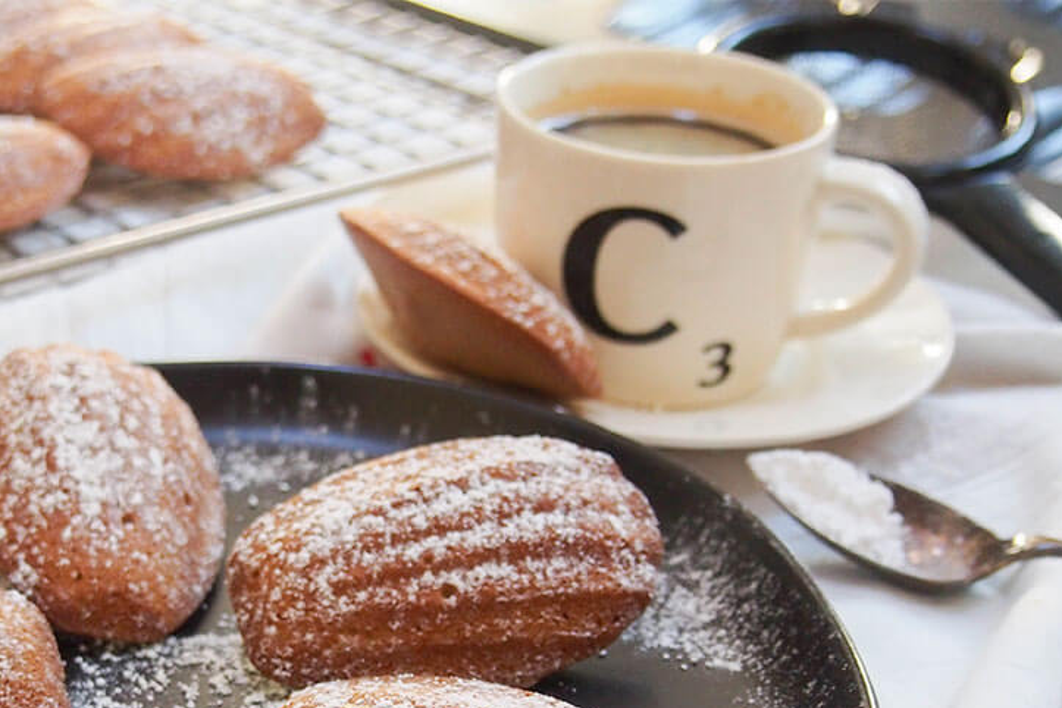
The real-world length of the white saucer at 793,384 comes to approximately 14 cm.
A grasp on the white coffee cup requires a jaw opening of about 9 cm.
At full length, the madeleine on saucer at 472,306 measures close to 7 cm.
